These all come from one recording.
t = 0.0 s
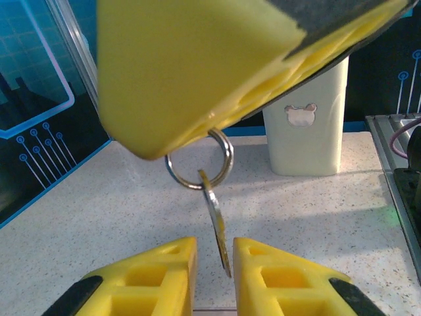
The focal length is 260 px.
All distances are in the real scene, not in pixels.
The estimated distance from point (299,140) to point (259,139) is 19.0 cm.
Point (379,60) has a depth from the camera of 50.8 cm.
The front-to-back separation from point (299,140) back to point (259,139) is 18.7 cm.
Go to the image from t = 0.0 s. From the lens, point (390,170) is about 41.4 cm away.
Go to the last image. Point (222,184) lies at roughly 48.6 cm from the camera.
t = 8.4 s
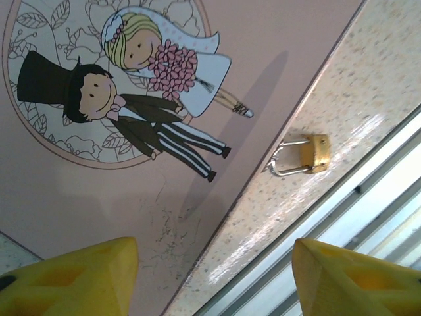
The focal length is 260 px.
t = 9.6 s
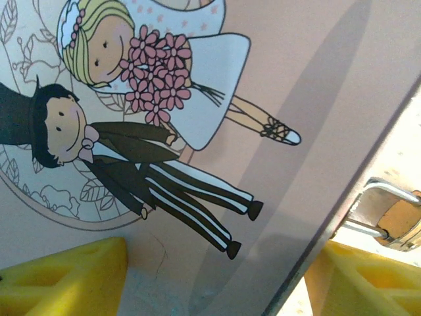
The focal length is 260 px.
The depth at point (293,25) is 6.6 cm.
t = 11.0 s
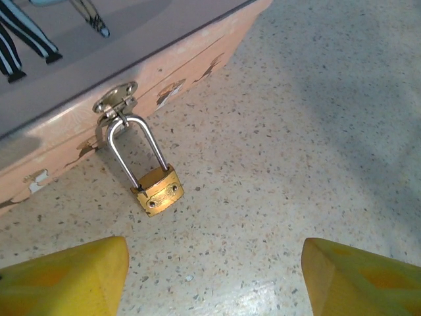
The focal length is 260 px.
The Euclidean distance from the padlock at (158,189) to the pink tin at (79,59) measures 8.7 cm.
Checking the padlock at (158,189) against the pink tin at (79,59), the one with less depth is the pink tin.
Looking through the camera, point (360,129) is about 25.5 cm away.
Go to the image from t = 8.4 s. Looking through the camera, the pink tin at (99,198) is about 14.1 cm away.
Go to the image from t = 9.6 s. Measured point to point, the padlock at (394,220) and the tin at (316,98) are 10.4 cm apart.
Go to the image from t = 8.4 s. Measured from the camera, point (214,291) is 22.6 cm away.
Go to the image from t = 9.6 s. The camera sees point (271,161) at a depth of 7.3 cm.
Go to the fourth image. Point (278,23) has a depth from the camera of 25.2 cm.
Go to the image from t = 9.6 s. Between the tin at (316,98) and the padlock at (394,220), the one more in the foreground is the tin.
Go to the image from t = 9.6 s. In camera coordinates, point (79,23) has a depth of 8.5 cm.
